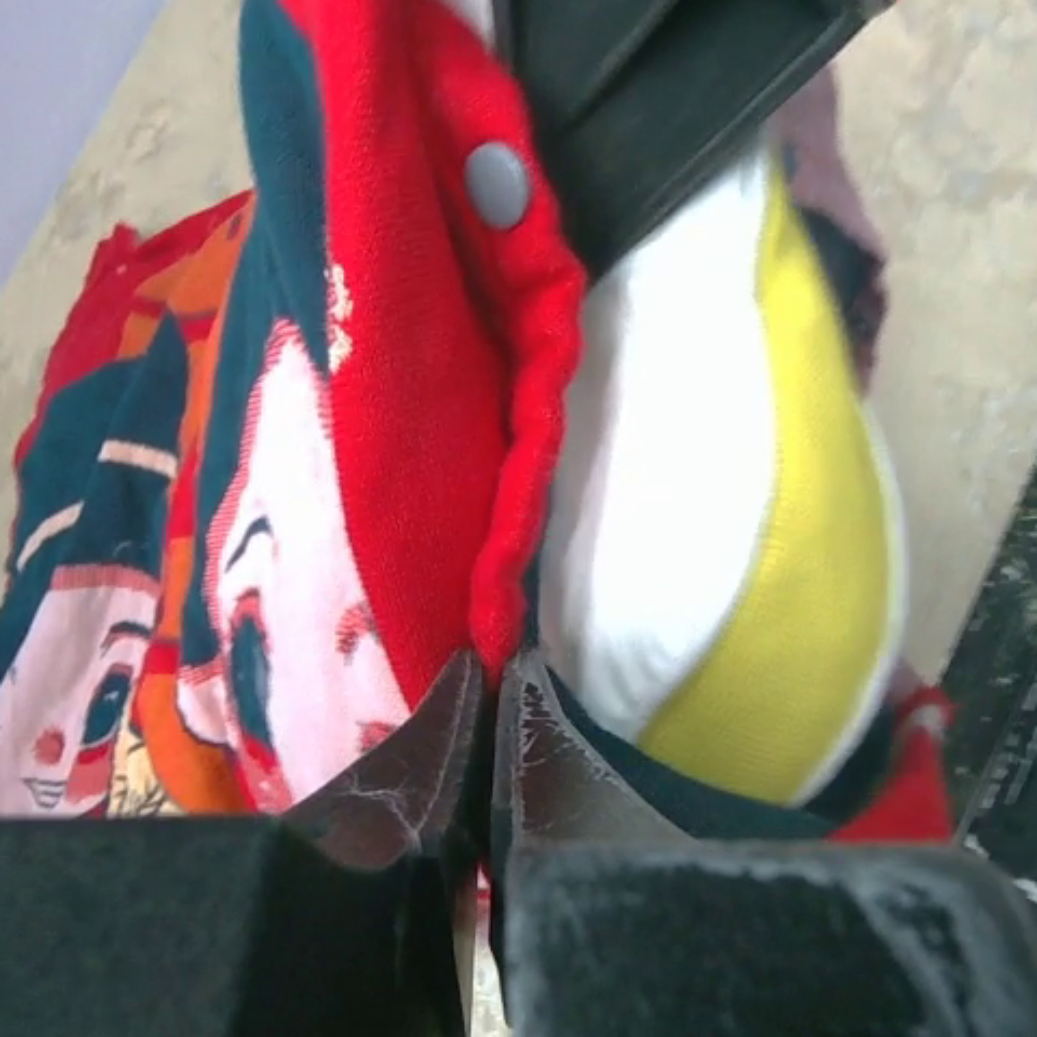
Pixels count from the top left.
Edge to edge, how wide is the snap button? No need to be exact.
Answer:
11mm
